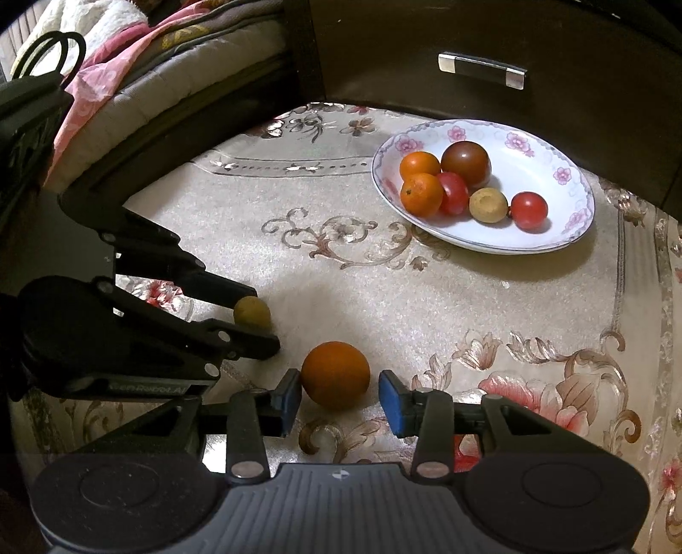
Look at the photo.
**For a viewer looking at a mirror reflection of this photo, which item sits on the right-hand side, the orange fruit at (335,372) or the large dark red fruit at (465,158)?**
the orange fruit

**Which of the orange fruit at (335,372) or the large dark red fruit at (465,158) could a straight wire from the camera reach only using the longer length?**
the large dark red fruit

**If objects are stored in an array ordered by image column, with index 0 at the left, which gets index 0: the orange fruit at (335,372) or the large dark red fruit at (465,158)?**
the orange fruit

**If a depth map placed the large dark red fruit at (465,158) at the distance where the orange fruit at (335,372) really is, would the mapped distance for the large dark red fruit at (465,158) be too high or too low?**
too low

